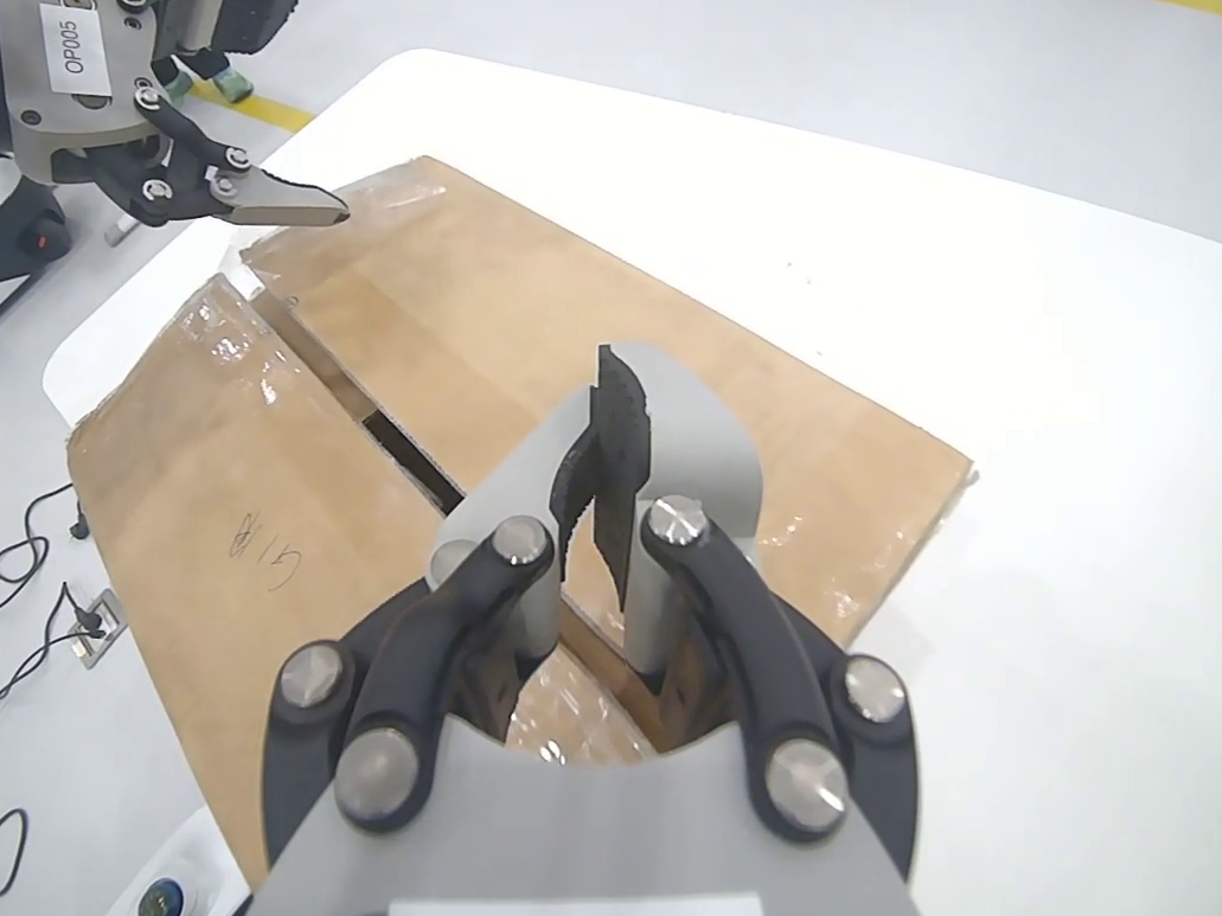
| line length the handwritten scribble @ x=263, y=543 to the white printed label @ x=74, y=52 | 188 mm. |
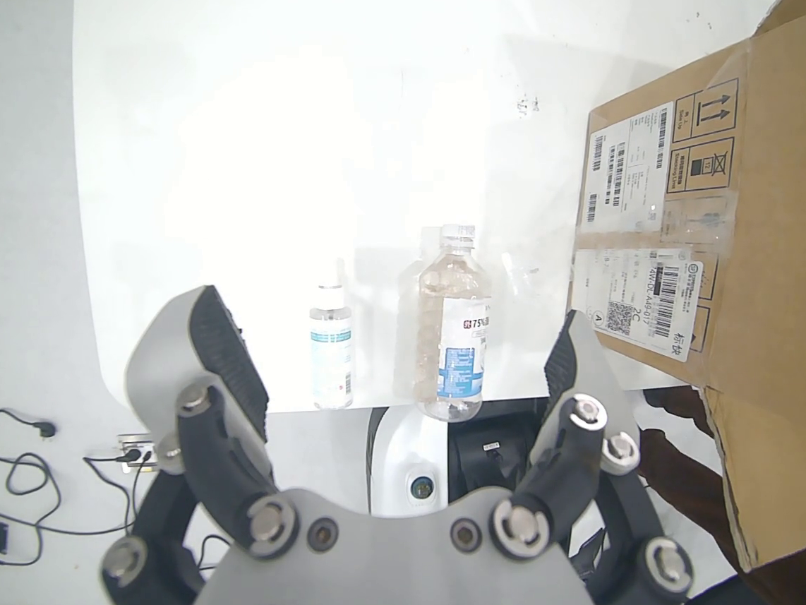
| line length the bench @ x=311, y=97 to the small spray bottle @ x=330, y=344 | 220 mm. |
